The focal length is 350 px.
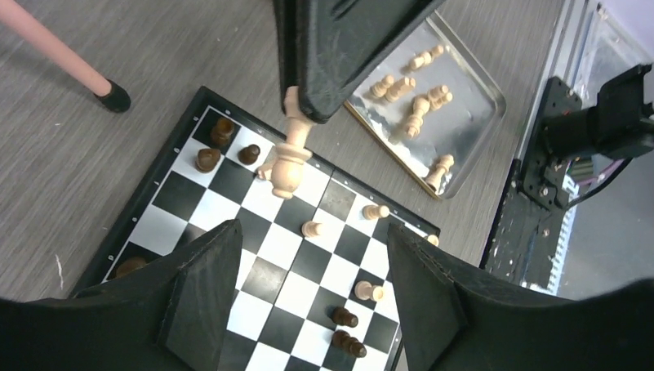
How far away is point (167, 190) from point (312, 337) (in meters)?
0.177

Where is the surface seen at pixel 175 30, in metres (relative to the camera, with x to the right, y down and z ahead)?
(-0.138, -0.141, 0.316)

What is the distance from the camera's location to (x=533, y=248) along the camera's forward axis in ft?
1.526

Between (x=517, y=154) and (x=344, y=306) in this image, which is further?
(x=517, y=154)

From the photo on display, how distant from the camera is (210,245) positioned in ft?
0.360

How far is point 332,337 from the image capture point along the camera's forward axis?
12.61 inches

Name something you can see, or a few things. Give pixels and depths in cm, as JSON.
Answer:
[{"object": "tray", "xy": [473, 111], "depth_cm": 45.6}]

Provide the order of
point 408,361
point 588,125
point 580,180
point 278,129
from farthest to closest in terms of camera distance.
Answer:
1. point 580,180
2. point 588,125
3. point 278,129
4. point 408,361

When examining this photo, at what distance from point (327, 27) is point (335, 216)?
23.3cm

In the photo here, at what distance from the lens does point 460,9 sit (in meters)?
0.477

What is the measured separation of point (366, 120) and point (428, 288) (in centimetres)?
30.7

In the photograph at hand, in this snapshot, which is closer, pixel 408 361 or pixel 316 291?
pixel 408 361

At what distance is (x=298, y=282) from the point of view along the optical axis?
1.031 feet

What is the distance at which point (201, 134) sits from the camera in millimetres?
297

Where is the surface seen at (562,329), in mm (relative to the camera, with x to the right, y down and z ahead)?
(31, 19, 47)

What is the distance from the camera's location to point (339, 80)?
0.125m

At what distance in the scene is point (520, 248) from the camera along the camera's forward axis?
45.8 centimetres

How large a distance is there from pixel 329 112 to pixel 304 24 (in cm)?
3.1
